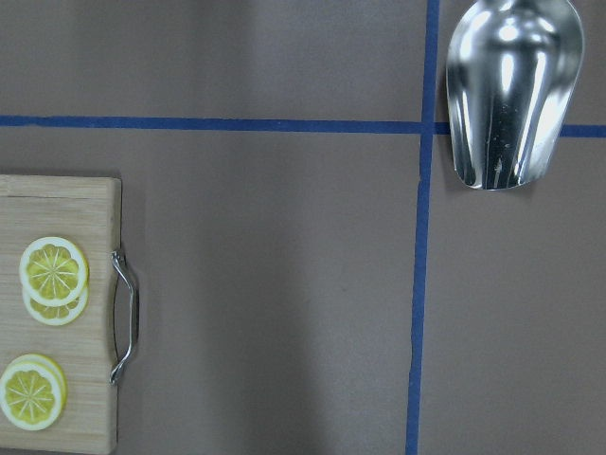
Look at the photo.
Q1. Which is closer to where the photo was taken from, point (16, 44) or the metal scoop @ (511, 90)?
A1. The metal scoop @ (511, 90).

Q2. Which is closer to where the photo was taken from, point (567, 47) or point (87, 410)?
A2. Point (567, 47).

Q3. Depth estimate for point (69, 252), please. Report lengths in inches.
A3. Approximately 14.4 inches.

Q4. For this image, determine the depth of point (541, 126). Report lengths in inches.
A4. Approximately 13.0 inches.

